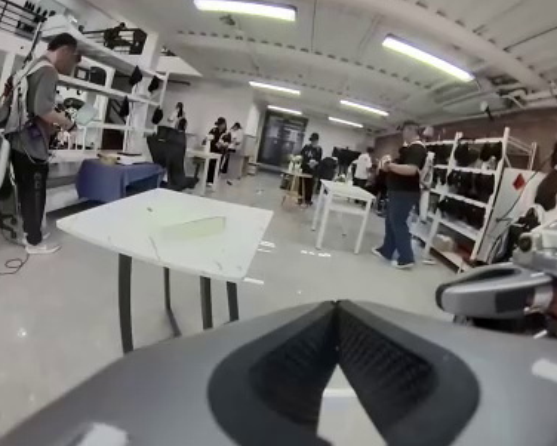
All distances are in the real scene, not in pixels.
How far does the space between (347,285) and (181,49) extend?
5.146 metres

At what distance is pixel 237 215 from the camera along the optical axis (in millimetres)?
1126

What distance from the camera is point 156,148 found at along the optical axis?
2.513m

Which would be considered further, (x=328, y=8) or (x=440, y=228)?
(x=440, y=228)

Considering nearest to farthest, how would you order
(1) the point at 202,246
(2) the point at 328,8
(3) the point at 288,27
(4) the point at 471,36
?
(1) the point at 202,246 → (4) the point at 471,36 → (2) the point at 328,8 → (3) the point at 288,27

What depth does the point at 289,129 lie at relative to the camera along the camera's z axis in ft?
16.918

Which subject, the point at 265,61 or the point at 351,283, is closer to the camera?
the point at 351,283

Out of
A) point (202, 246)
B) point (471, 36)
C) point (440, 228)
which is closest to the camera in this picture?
point (202, 246)

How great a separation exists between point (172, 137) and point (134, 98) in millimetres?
1188

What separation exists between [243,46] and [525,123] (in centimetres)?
475.1

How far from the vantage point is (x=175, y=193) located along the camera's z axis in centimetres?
127.1

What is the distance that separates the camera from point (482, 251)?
6.561 feet

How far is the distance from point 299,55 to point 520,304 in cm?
435.9

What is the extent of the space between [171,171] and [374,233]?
3260 millimetres

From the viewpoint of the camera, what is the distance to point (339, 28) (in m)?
2.238

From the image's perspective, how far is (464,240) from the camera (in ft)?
8.592

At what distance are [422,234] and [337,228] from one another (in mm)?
1516

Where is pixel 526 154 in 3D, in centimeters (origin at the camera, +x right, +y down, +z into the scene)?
(311.3, -79.1, 166.2)

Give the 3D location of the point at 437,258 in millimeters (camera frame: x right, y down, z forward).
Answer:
(2429, 627, 2914)

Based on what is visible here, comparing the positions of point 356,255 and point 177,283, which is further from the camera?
point 356,255

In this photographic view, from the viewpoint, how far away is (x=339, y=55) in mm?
3001

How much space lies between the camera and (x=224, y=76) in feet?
15.739

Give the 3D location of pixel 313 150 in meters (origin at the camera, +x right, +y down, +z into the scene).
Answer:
(0.635, -1.382, 4.056)
